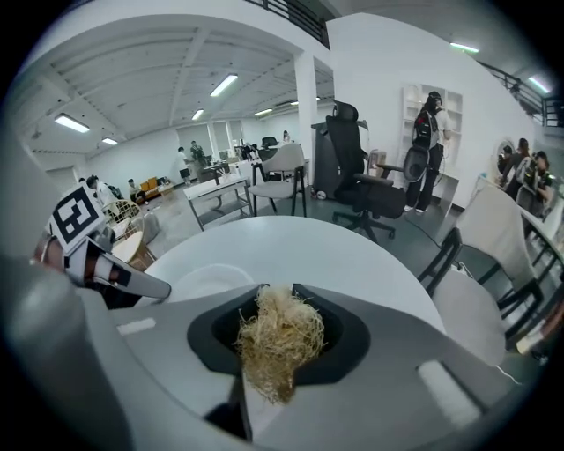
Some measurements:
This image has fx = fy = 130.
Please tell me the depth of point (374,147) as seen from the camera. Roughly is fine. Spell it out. One thousand eight hundred fifty millimetres
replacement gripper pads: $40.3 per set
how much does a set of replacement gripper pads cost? $40.3 per set
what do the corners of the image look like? they're dark and rounded off, like a fisheye lens was used.
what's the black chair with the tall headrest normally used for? it's for sitting on, usually while working at a desk.
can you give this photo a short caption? gripper view of a busy open workspace
